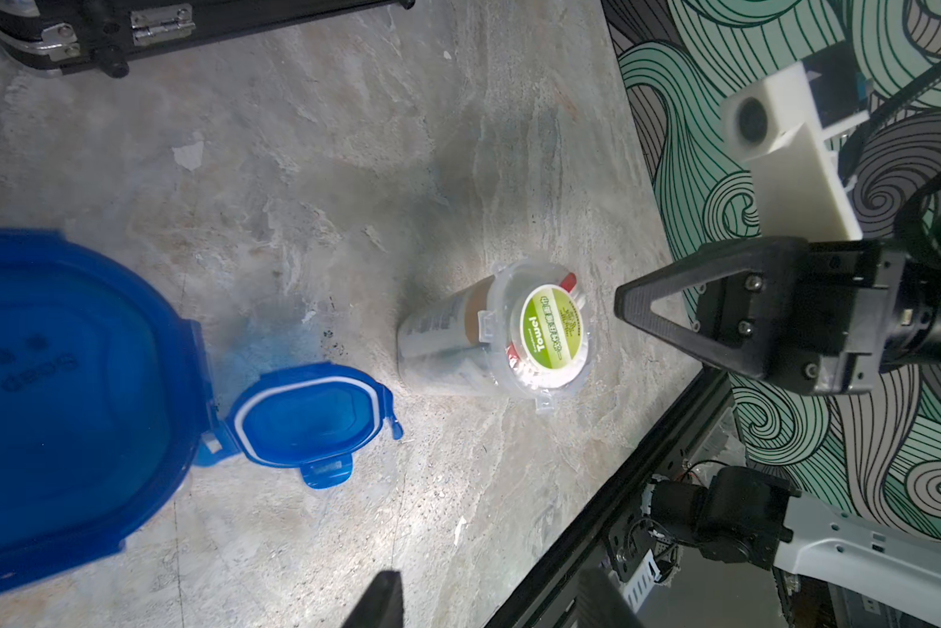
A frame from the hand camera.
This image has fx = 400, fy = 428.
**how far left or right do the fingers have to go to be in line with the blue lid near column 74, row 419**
Approximately 11.2 cm left.

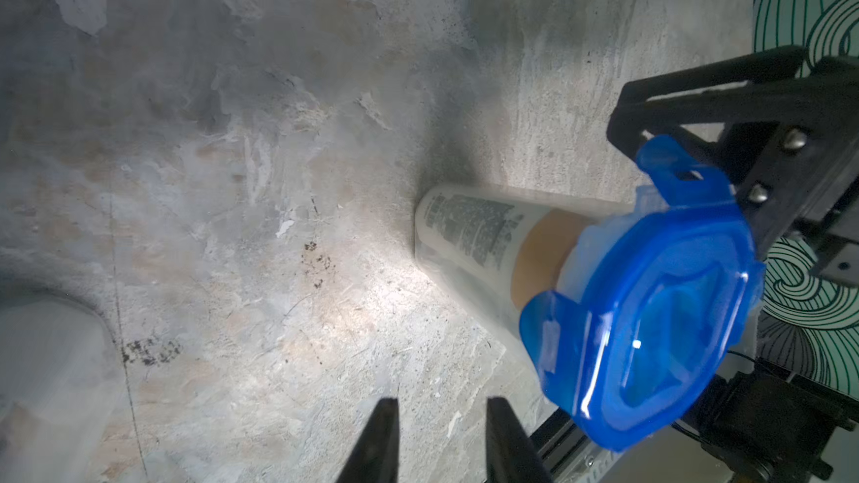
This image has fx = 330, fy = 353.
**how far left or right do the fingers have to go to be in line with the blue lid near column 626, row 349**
Approximately 5.9 cm right.

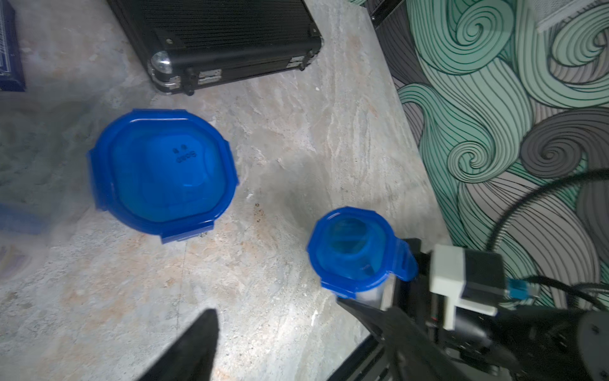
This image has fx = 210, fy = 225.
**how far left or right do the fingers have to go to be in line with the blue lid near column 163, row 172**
Approximately 9.1 cm left.

